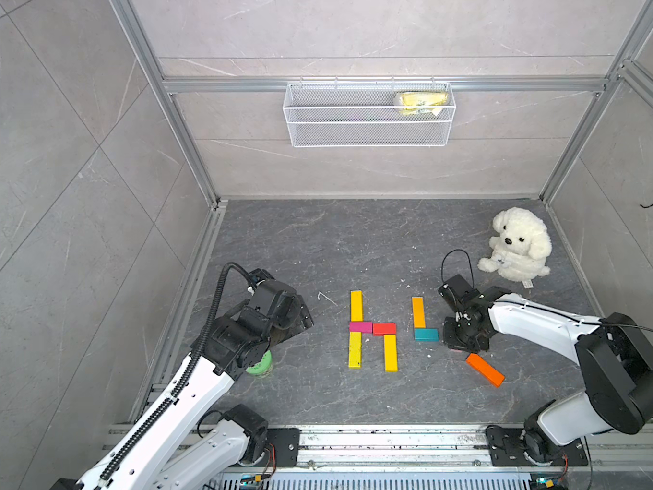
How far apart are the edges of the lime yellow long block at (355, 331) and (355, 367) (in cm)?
8.8
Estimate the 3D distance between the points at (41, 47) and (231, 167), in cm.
58.8
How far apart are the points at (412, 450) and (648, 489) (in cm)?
47.3
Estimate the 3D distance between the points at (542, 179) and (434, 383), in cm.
80.6
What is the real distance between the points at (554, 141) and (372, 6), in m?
0.69
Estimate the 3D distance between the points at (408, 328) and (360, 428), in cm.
26.2
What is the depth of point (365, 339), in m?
0.91
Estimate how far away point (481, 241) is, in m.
1.11
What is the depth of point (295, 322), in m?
0.67
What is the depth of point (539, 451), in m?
0.65
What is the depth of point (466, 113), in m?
1.02
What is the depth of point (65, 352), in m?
0.66
